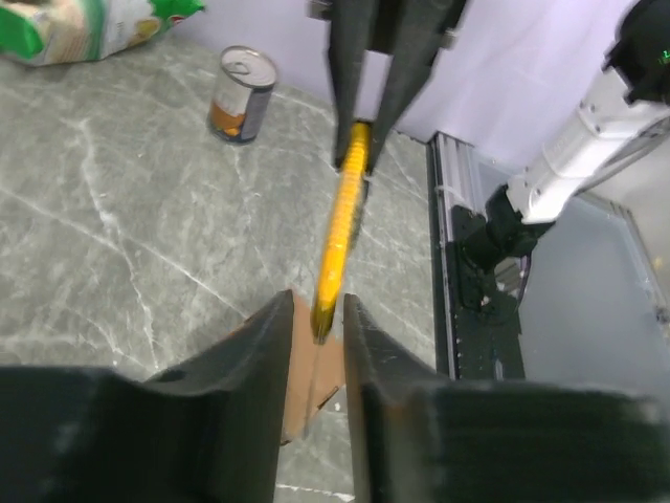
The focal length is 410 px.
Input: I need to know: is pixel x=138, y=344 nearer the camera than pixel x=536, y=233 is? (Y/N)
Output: Y.
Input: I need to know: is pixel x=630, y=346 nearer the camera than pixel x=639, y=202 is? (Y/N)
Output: Y.
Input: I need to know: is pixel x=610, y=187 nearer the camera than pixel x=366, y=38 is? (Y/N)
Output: N.
